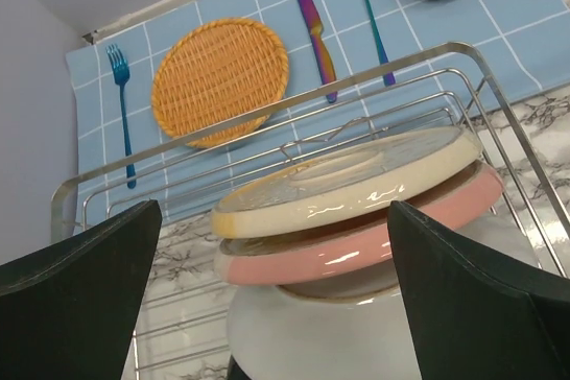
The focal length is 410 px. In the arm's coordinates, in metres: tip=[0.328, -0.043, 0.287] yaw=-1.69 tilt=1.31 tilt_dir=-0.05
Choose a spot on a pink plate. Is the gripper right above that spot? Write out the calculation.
Pink plate: at (348, 245)
Going straight down, the gripper lands at: (311, 248)
Gap right in the image ≈ 0.019 m
Gap up in the image ≈ -0.001 m
Image right, in the arm's axes = (cos(yaw), sin(yaw)) = (cos(-1.69), sin(-1.69)) = (-0.119, -0.993)
Image up, in the arm's axes = (-sin(yaw), cos(yaw)) = (0.993, -0.119)
Move = gap right * image right + gap up * image up = 0.019 * (-0.119, -0.993) + (-0.001) * (0.993, -0.119) = (-0.003, -0.019) m
Target = tip + move = (0.328, -0.043) + (-0.003, -0.019) = (0.325, -0.062) m
Distance to move = sqrt((-0.003)^2 + (-0.019)^2) = 0.019 m
Lined up (within 0.02 m)? 0.019 < 0.02, so yes
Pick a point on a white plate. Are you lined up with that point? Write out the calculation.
White plate: at (323, 341)
Going straight down, the gripper lands at: (311, 248)
Gap right in the image ≈ -0.004 m
Gap up in the image ≈ -0.044 m
Image right, in the arm's axes = (cos(yaw), sin(yaw)) = (cos(-1.69), sin(-1.69)) = (-0.119, -0.993)
Image up, in the arm's axes = (-sin(yaw), cos(yaw)) = (0.993, -0.119)
Move = gap right * image right + gap up * image up = -0.004 * (-0.119, -0.993) + (-0.044) * (0.993, -0.119) = (-0.043, 0.009) m
Target = tip + move = (0.328, -0.043) + (-0.043, 0.009) = (0.285, -0.034) m
Distance to move = sqrt((-0.043)^2 + 0.009^2) = 0.044 m
Lined up (within 0.02 m)? 0.044 >= 0.02, so no
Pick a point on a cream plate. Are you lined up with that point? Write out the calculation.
Cream plate: at (351, 183)
Going straight down, the gripper lands at: (311, 248)
Gap right in the image ≈ 0.021 m
Gap up in the image ≈ 0.037 m
Image right, in the arm's axes = (cos(yaw), sin(yaw)) = (cos(-1.69), sin(-1.69)) = (-0.119, -0.993)
Image up, in the arm's axes = (-sin(yaw), cos(yaw)) = (0.993, -0.119)
Move = gap right * image right + gap up * image up = 0.021 * (-0.119, -0.993) + 0.037 * (0.993, -0.119) = (0.034, -0.025) m
Target = tip + move = (0.328, -0.043) + (0.034, -0.025) = (0.362, -0.068) m
Distance to move = sqrt(0.034^2 + (-0.025)^2) = 0.042 m
Lined up (within 0.02 m)? 0.042 >= 0.02, so no
